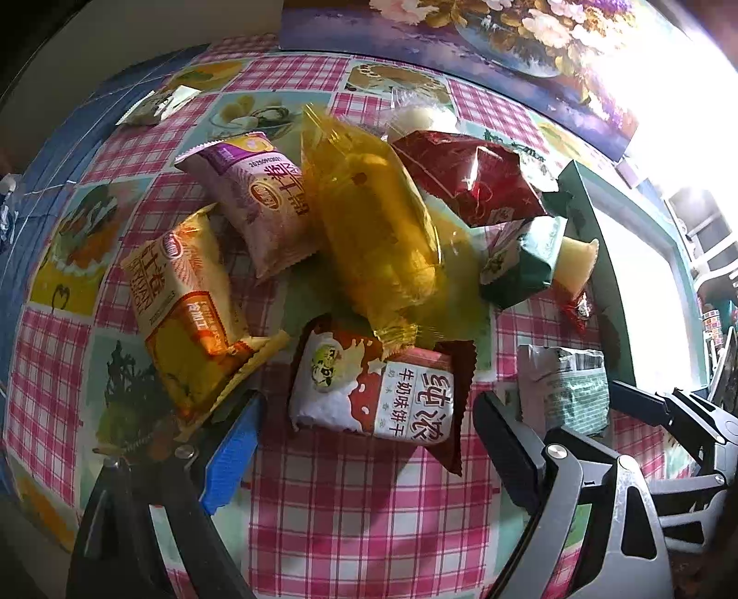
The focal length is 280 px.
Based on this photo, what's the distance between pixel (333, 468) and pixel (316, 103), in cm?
Roughly 27.3 centimetres

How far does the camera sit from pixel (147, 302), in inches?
Roughly 3.8 inches

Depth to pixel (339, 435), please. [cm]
Roughly 12.2 centimetres

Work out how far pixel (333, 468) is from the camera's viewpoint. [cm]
Roughly 11.7 centimetres

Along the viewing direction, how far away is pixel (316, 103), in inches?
Roughly 7.8 inches

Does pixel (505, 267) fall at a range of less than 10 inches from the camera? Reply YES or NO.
YES

